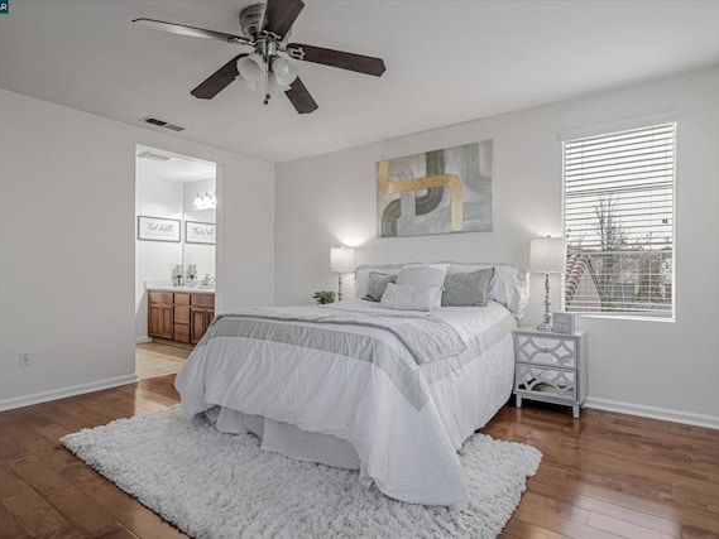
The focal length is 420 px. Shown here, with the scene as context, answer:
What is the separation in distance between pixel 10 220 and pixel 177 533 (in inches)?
118

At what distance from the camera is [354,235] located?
483 cm

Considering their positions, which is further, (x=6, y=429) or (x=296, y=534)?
(x=6, y=429)

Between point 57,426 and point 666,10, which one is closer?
point 666,10

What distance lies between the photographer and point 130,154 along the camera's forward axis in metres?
4.09

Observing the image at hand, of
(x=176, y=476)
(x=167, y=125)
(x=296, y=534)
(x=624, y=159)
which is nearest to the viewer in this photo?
(x=296, y=534)

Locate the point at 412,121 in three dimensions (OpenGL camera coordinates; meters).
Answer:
(0.51, 1.42, -4.00)

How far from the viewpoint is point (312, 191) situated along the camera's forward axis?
5.22 metres

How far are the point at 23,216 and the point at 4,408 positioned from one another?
152 centimetres

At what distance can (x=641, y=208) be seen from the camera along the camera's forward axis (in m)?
3.24

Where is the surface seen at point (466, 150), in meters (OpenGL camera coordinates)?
(1.03, 1.14, -3.98)

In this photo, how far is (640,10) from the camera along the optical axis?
7.55 feet

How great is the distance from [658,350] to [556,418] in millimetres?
926

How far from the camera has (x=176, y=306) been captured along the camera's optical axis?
584 centimetres

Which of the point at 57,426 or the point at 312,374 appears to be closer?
the point at 312,374

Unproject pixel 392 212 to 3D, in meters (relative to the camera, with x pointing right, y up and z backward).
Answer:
(0.35, 0.61, -4.47)

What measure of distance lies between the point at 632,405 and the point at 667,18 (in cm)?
262

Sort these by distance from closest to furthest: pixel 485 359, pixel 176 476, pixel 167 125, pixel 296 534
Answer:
pixel 296 534, pixel 176 476, pixel 485 359, pixel 167 125

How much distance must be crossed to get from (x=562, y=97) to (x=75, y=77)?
3800 mm

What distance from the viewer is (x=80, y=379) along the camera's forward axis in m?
3.71

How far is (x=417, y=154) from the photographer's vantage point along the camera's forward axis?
429 centimetres

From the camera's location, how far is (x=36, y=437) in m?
2.69

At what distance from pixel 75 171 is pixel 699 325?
516 centimetres
